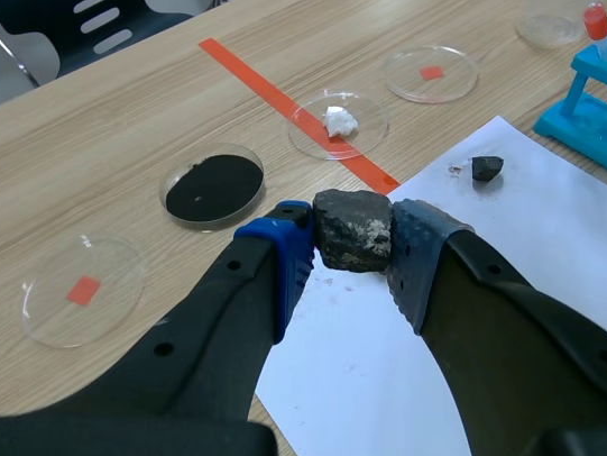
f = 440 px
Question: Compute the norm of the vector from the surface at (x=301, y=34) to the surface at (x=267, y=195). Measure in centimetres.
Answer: 24.6 cm.

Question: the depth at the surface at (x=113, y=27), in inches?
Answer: 42.5 in.

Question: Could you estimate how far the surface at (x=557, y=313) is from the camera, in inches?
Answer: 3.2 in.

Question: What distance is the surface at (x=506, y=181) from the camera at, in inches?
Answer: 13.5 in.

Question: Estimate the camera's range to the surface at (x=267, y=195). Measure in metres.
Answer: 0.363 m.

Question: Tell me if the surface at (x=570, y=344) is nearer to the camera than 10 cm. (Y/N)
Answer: Y.

